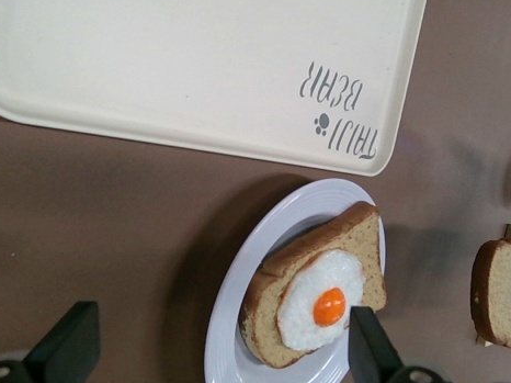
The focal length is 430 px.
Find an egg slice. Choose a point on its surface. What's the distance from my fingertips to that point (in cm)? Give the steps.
Where the fingertips would meet: at (224, 329), depth ≈ 16.4 cm
Egg slice: at (327, 286), depth ≈ 34.1 cm
Ahead = object depth - fingertip depth = 34.1 - 16.4 = 17.7 cm
Right of the fingertips ≈ 7.1 cm
Down from the fingertips ≈ 3.3 cm
Total distance = sqrt(ahead^2 + right^2 + down^2) = sqrt(17.7^2 + 7.1^2 + 3.3^2) = 19.4 cm
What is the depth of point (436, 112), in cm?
51.1
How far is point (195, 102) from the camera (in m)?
0.275
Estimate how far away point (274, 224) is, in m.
0.300
